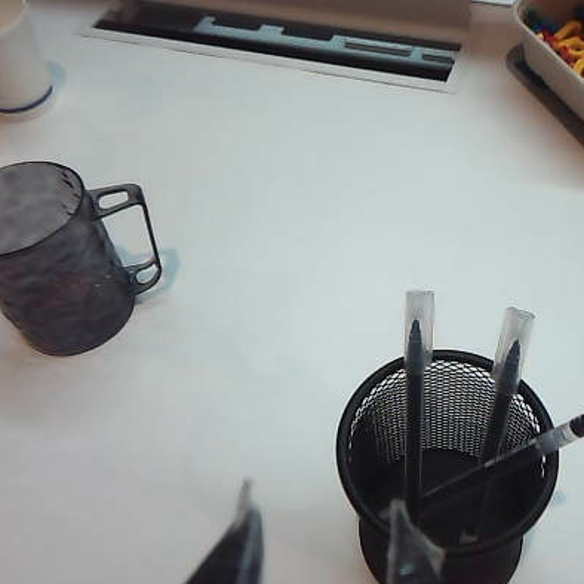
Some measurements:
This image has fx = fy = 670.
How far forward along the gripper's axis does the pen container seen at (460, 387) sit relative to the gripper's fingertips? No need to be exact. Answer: 18 cm more.
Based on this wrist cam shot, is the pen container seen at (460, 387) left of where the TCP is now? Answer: No.
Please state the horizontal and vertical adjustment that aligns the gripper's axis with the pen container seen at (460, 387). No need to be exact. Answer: Move the gripper 4 cm right and 14 cm down.
